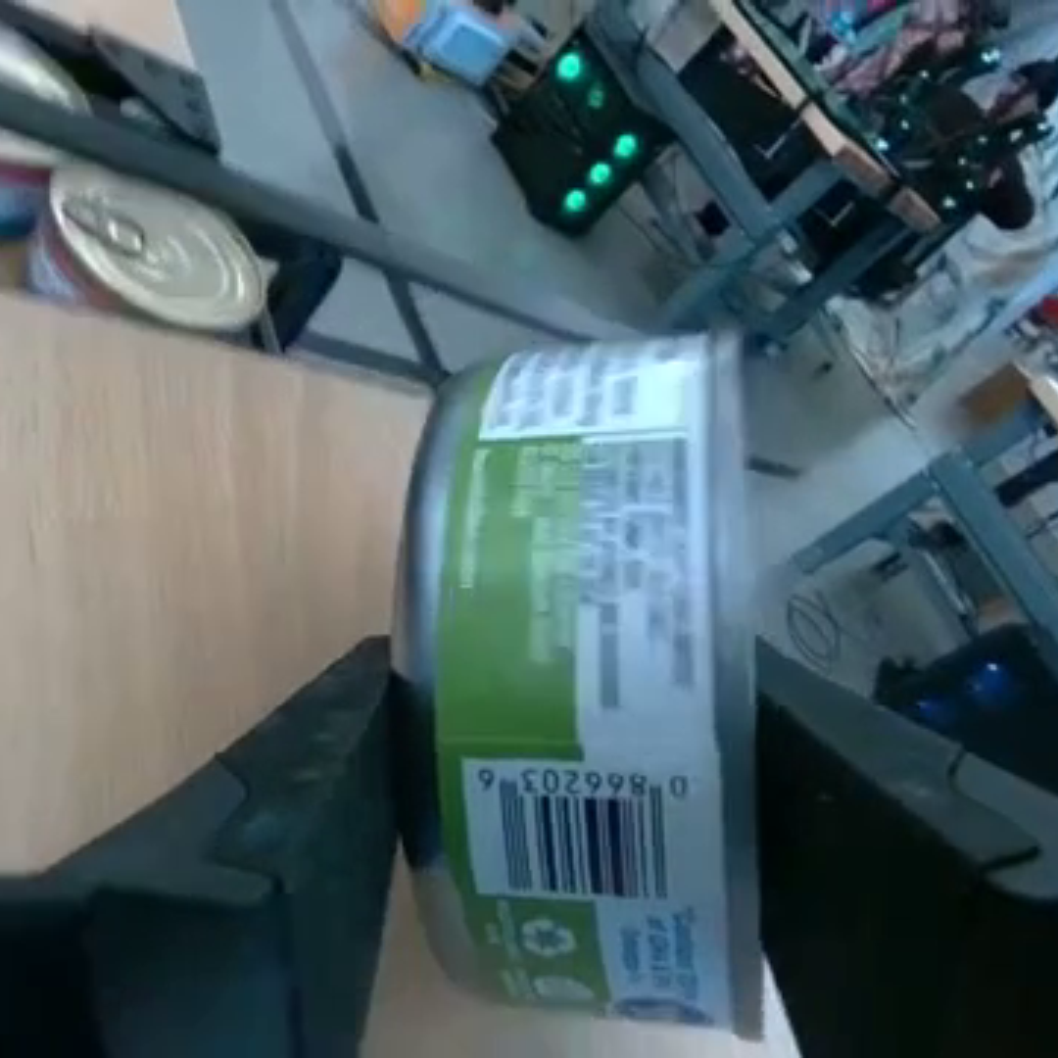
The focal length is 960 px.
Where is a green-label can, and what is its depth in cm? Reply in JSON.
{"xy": [583, 692], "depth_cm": 8.6}
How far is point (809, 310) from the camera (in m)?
3.299
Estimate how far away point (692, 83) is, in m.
3.155
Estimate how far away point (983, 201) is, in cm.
315.3
